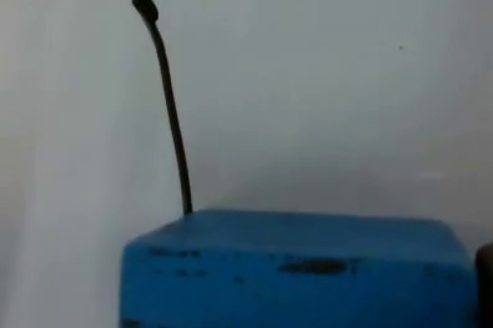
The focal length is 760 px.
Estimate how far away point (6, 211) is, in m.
0.181
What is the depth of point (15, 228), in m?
0.180
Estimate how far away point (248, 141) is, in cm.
17.2
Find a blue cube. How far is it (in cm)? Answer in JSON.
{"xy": [234, 289], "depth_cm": 11.4}
